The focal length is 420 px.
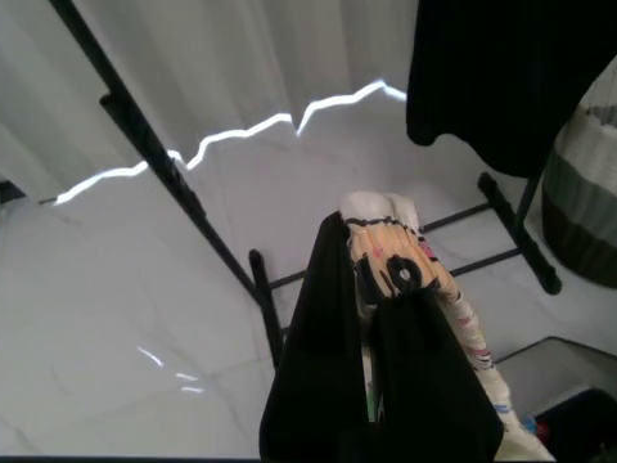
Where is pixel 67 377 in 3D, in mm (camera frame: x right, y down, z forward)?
(-665, 404, 1161)

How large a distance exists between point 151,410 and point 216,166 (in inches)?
32.87

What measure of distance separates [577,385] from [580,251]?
1.364 ft

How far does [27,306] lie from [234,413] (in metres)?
0.779

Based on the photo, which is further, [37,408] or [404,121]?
[404,121]

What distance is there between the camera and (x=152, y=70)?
4.261 ft

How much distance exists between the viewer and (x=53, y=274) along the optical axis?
136.7 centimetres

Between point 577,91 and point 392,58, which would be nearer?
point 577,91

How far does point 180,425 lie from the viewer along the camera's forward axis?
3.409 ft

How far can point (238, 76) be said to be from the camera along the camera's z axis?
1407 mm

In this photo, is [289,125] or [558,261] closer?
[558,261]

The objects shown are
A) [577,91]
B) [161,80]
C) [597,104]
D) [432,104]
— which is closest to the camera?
[577,91]

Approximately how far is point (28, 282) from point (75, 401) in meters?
0.475

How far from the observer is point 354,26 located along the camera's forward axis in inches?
53.46

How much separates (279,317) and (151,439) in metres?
0.435

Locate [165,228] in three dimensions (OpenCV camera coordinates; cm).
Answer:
(-47.1, -1.0, 139.5)

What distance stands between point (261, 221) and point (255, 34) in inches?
22.91

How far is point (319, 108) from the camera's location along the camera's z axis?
158.1 centimetres

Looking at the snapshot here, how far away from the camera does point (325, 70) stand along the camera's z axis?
1.470m

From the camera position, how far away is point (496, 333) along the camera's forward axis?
102.3 centimetres

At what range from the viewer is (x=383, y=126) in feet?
4.893

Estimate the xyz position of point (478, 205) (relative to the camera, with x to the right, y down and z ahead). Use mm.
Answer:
(509, -78, 1231)

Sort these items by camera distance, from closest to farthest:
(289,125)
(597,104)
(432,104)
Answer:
(432,104), (597,104), (289,125)
